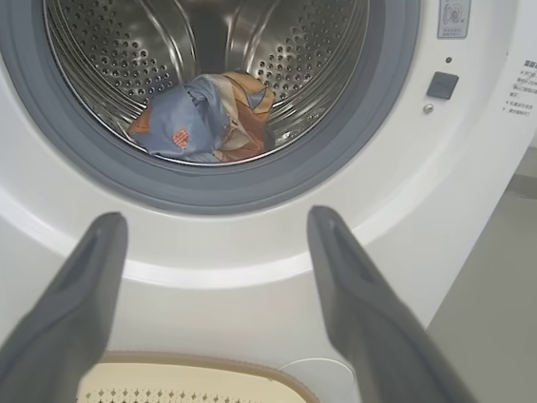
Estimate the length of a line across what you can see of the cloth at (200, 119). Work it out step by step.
Real span ≈ 15.7 cm
Opposite edges: (133, 124), (268, 114)
Span in the image = √((268 - 133)² + (124 - 114)²) = 135 px
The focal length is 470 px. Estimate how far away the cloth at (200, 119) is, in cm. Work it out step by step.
Distance from the camera = focal length · real span / span in the image = 470 · 15.7 / 135 = 54.7 cm
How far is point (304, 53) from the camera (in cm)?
74.1
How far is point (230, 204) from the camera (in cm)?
44.6
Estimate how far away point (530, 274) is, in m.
1.03
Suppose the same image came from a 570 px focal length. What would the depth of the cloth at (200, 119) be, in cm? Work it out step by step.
Distance from the camera = focal length · real span / span in the image = 570 · 15.7 / 135 = 66.3 cm
